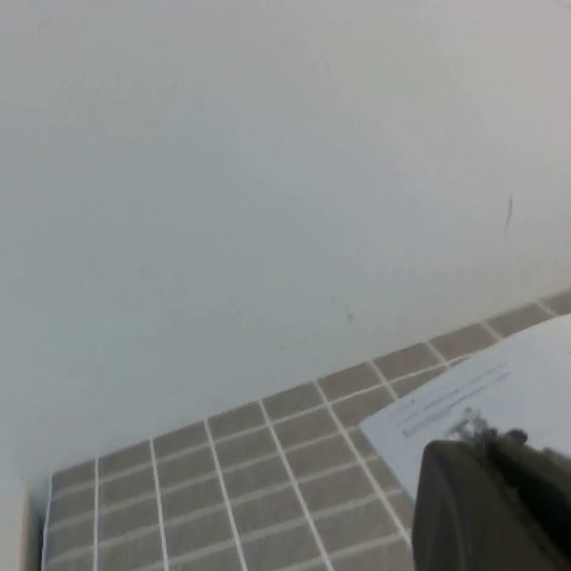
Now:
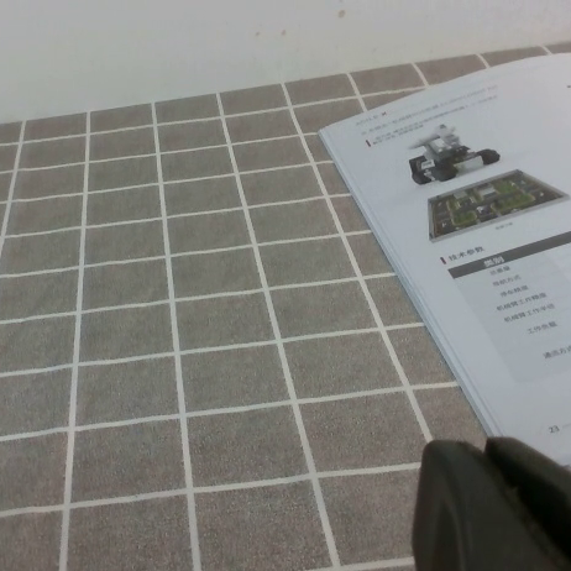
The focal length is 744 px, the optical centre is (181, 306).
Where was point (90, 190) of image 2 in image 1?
[166, 521]
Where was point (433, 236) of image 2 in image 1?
hidden
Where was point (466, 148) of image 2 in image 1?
[495, 431]
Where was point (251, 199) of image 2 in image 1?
[312, 506]
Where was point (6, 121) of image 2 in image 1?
[82, 461]
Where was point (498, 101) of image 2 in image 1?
[511, 377]
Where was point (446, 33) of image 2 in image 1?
[449, 312]
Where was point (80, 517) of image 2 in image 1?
out of view
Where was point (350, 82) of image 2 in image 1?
[375, 369]
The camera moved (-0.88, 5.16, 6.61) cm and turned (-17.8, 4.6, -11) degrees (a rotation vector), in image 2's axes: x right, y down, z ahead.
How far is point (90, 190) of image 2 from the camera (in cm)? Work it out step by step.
Match in image 1: (166, 521)
Lens distortion: small
Without the rotation = (166, 521) rotated by (17.8, -4.6, 11) degrees = (90, 274)
Parallax in y = 274 - 190 = 84 px
Pixels from centre = 274 - 306 = -32 px
Depth = (focal length × move down - pixels from centre × move ahead) / parallax = (744 × 5.16 - (-32) × 6.61) / 84 = (3839.04 - (-211.52)) / 84 = 4050.56 / 84 = 48.2 cm
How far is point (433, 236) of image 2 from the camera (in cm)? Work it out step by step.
Match in image 1: hidden, so can't triangulate
Depth by eye ≈ 39.8 cm
